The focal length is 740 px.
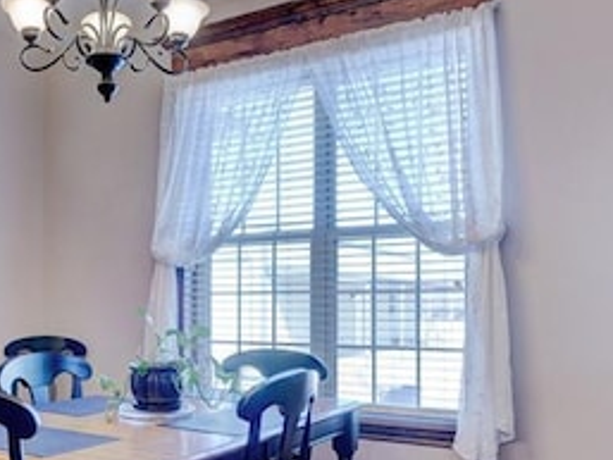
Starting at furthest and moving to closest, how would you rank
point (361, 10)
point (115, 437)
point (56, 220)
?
1. point (56, 220)
2. point (361, 10)
3. point (115, 437)

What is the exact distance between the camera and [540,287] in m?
3.23

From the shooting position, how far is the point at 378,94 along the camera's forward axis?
3527 millimetres

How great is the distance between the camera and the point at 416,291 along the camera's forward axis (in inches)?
137

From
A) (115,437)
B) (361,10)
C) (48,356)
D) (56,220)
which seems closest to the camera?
(115,437)

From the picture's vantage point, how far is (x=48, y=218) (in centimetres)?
445

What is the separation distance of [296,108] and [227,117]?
35 cm

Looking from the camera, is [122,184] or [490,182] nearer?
[490,182]

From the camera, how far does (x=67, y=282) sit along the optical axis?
14.2 feet

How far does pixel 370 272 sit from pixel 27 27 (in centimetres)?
192

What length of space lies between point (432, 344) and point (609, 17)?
1.46 meters

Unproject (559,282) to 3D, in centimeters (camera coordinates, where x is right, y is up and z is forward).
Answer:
(99, -23, 320)

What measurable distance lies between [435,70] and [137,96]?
1.68 meters

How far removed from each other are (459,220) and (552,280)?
43cm

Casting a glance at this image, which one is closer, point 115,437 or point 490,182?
point 115,437

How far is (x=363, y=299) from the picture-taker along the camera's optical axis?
3.59 metres

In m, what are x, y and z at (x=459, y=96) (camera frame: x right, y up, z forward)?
(0.61, 0.54, 3.35)

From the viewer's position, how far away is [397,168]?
3426mm

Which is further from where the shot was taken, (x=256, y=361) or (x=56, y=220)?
(x=56, y=220)

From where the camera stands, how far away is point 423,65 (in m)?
3.47

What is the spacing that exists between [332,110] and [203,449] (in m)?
2.02

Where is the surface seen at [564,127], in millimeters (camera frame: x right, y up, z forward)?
(995, 390, 3249)

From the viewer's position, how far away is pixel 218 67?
3920 millimetres
